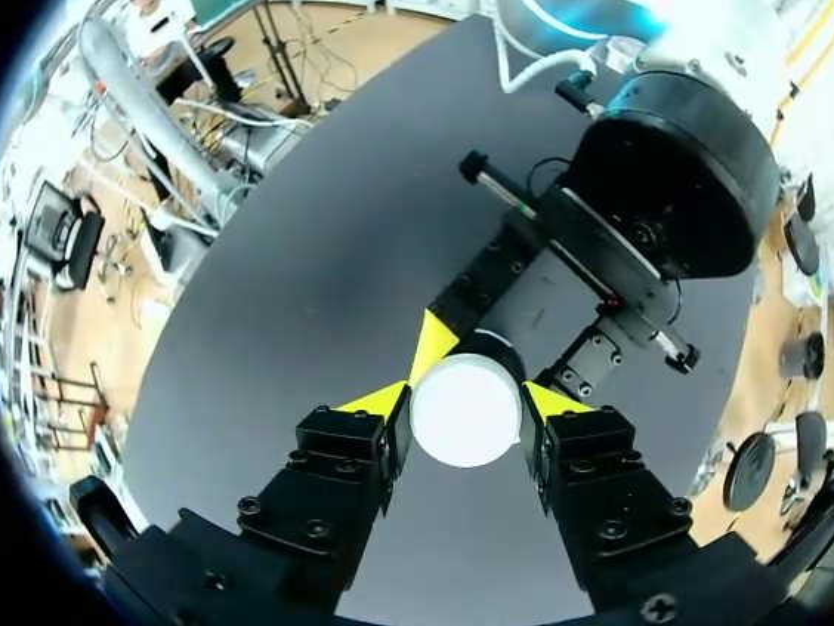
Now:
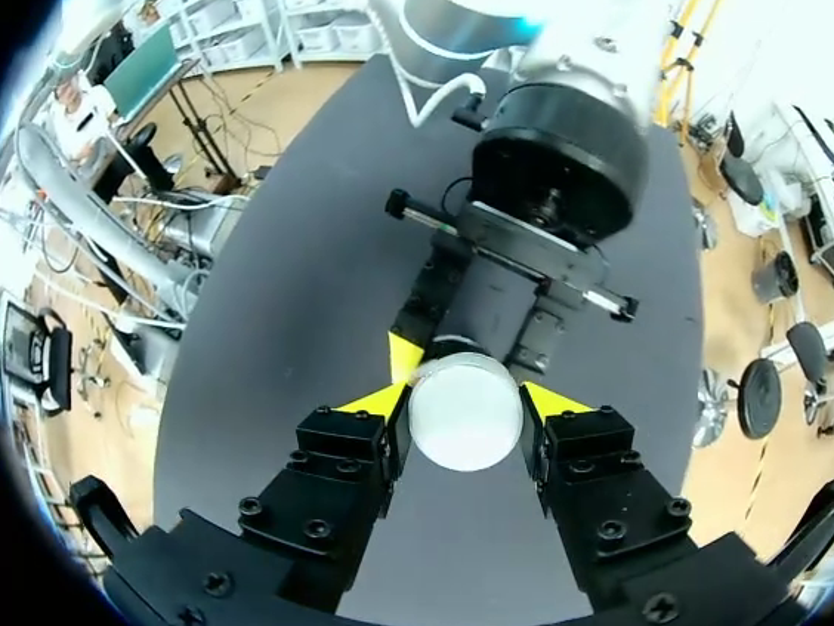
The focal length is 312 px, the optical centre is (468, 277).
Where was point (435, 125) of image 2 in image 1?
[528, 96]
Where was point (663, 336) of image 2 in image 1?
[695, 384]
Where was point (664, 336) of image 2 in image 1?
[696, 385]
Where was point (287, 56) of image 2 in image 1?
[381, 0]
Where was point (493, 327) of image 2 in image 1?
[531, 325]
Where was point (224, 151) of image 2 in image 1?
[299, 77]
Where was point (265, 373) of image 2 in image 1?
[284, 310]
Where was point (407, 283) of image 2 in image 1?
[458, 255]
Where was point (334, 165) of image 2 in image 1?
[411, 113]
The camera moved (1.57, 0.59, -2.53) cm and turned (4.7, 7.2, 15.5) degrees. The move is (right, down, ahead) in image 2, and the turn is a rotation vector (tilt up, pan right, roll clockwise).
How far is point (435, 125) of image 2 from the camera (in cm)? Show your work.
In image 1: (528, 96)
Lens distortion: too large to triangulate
Estimated depth ≈ 44.6 cm
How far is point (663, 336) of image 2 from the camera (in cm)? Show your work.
In image 1: (695, 384)
Lens distortion: too large to triangulate
Estimated depth ≈ 33.9 cm
